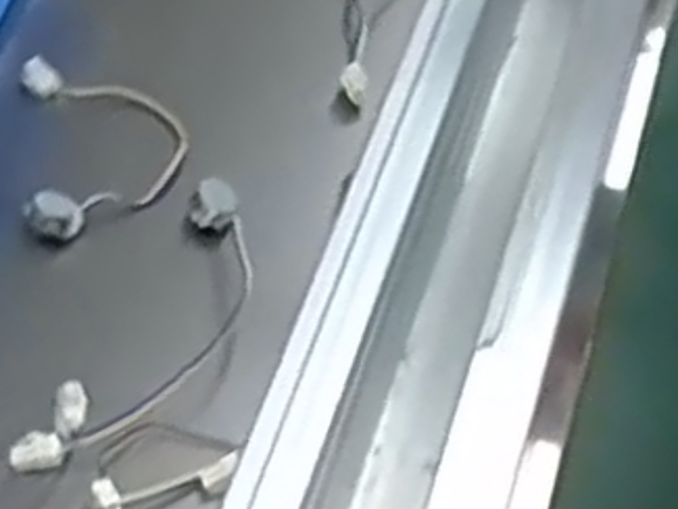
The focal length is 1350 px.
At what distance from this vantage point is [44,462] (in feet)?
2.123

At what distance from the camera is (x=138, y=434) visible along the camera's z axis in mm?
653

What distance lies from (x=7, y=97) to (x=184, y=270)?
0.169m

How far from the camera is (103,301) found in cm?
75.7

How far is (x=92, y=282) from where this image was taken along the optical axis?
2.488 feet

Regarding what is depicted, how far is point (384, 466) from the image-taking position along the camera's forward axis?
2.128ft

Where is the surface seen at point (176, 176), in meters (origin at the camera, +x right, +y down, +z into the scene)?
(-0.091, -0.044, 0.750)

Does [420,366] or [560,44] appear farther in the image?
[560,44]

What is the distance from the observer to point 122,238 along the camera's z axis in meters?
0.751

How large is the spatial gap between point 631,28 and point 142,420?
1.382 feet

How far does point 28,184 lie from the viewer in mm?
795

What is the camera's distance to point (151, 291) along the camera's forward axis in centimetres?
74.7

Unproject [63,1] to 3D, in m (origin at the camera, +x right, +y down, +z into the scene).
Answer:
(-0.184, -0.169, 0.896)

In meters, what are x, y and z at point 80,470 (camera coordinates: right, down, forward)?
(-0.127, 0.106, 0.652)

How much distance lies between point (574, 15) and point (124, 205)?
0.309 metres

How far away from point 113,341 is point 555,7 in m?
0.336

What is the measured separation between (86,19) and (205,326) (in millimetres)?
281

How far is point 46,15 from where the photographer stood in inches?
34.54

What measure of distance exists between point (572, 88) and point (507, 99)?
0.346ft
